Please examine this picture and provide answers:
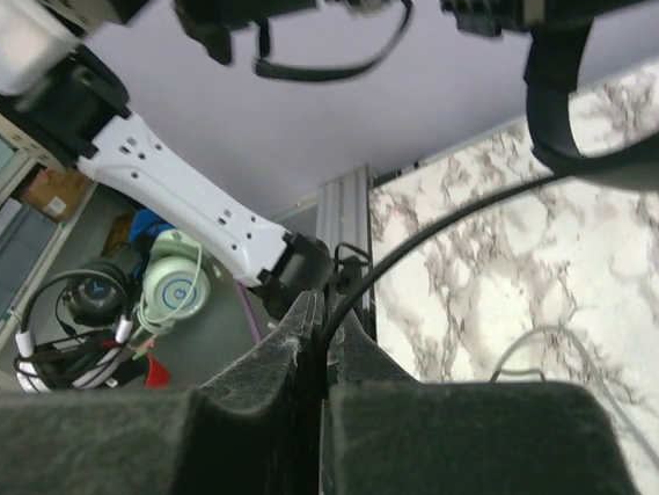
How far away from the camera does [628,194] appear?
45.2cm

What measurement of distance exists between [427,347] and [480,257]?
120mm

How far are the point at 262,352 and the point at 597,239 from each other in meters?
0.450

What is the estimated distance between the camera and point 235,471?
46 millimetres

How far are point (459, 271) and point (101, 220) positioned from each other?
2493 mm

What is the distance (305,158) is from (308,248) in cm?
30.8

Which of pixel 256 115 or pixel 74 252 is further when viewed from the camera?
pixel 74 252

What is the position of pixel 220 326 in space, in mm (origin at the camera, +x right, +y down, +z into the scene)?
(-167, 121, 706)

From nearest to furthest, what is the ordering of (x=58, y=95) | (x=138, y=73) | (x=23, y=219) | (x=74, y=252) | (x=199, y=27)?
(x=199, y=27), (x=58, y=95), (x=138, y=73), (x=23, y=219), (x=74, y=252)

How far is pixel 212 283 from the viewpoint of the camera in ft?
2.591

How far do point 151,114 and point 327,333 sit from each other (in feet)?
2.258

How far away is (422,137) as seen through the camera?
701 mm

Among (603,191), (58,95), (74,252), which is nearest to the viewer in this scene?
(58,95)

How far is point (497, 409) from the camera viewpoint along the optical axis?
3.1 centimetres

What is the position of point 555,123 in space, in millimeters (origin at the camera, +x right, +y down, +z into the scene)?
(86, -47, 167)

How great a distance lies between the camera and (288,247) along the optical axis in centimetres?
46.9

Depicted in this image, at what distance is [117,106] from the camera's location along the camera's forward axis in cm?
38.4

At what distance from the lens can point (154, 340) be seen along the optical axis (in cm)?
74.1

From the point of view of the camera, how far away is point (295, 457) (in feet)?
0.205

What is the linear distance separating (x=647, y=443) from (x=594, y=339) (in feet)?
0.299

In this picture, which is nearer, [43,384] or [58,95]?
[58,95]

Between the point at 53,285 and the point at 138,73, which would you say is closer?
the point at 138,73

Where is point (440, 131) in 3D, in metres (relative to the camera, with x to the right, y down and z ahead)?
(0.171, -0.178, 0.690)
